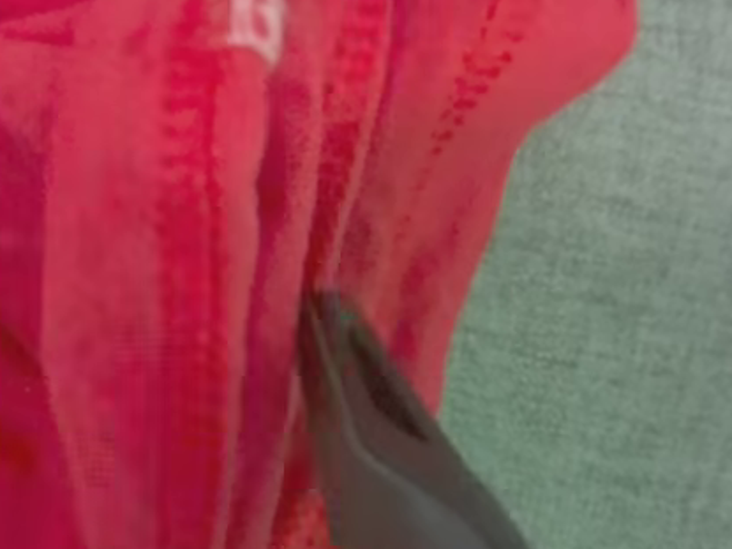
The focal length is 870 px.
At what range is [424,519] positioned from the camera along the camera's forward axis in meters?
0.079

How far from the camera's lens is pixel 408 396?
9.1 cm

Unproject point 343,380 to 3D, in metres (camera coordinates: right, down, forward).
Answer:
(-0.003, 0.011, 0.092)

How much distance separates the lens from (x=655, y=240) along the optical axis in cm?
12.4

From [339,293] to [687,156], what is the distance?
0.167 ft

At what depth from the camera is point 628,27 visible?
10.7 cm

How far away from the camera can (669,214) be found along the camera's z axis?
124 mm

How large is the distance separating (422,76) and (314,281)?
25mm

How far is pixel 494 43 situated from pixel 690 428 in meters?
0.061

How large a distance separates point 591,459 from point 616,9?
0.192 ft

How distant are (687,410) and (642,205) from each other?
28 millimetres

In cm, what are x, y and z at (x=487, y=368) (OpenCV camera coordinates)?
(1.5, 1.2, 12.3)

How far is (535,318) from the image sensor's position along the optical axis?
0.404ft

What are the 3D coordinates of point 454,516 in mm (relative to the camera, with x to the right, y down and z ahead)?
(6, 20, 79)

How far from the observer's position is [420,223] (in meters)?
0.108

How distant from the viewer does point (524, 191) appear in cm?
11.9

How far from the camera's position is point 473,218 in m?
0.112
